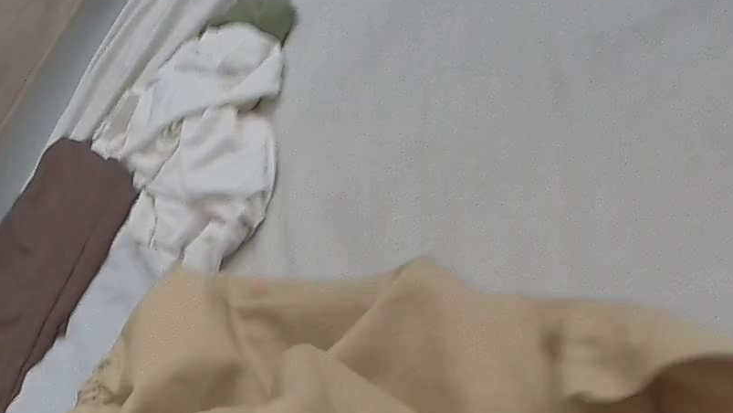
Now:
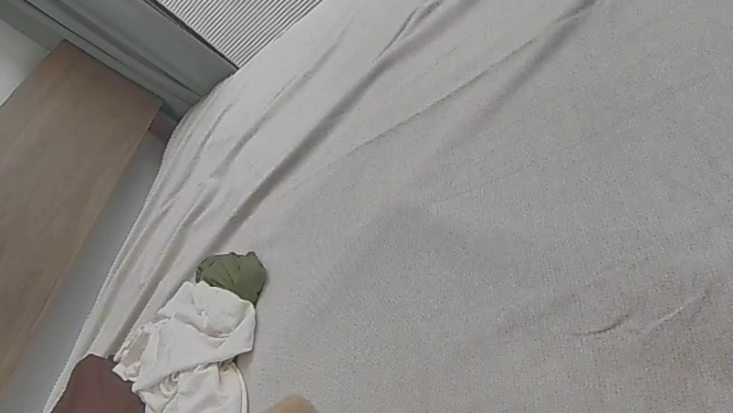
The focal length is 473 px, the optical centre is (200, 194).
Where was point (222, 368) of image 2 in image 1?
[240, 112]
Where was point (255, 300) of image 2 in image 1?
[281, 41]
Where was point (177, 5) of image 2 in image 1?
out of view
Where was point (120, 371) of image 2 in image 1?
[102, 148]
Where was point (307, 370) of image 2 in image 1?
[364, 98]
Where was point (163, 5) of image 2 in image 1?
out of view
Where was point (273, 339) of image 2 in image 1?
[310, 74]
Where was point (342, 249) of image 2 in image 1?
out of view
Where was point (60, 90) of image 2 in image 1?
out of view
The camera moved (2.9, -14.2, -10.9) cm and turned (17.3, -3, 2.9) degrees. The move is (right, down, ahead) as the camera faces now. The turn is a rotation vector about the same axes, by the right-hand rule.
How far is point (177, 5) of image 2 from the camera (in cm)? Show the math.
In image 1: out of view, so can't triangulate
Depth ~ 138.8 cm
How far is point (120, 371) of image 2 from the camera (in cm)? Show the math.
In image 1: (102, 148)
Lens distortion: too large to triangulate
Depth ~ 66.9 cm
